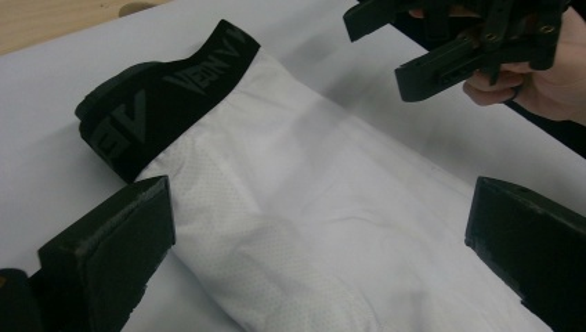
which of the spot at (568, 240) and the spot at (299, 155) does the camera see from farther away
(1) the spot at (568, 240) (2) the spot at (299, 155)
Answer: (2) the spot at (299, 155)
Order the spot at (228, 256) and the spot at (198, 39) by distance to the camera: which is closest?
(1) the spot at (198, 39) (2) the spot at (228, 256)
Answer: (2) the spot at (228, 256)
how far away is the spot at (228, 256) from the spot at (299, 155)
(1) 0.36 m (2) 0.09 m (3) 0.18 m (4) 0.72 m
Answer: (2) 0.09 m
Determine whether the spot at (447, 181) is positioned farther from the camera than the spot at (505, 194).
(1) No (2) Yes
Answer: (2) Yes
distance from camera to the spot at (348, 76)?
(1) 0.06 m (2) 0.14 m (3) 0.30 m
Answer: (3) 0.30 m
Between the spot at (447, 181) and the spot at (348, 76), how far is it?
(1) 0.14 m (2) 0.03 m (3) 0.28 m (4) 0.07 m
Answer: (1) 0.14 m
